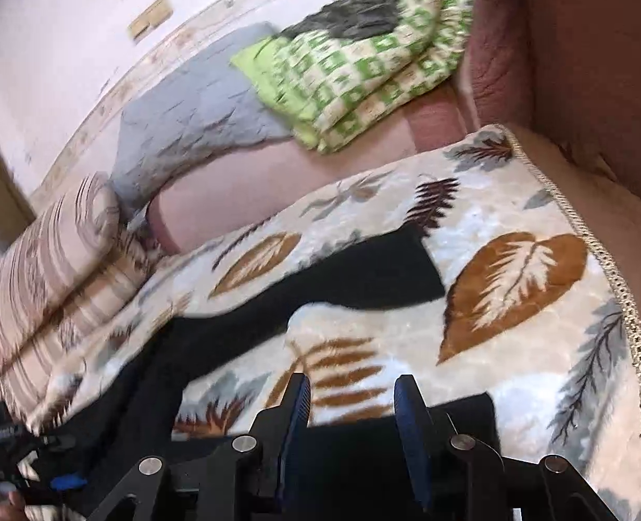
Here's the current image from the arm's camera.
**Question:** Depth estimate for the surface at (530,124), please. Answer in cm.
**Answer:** 48.9 cm from the camera.

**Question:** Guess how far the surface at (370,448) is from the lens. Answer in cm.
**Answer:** The depth is 17.6 cm.

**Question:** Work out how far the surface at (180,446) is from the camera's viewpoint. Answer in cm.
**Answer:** 24.6 cm, roughly.

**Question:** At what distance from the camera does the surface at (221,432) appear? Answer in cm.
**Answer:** Approximately 25.3 cm.

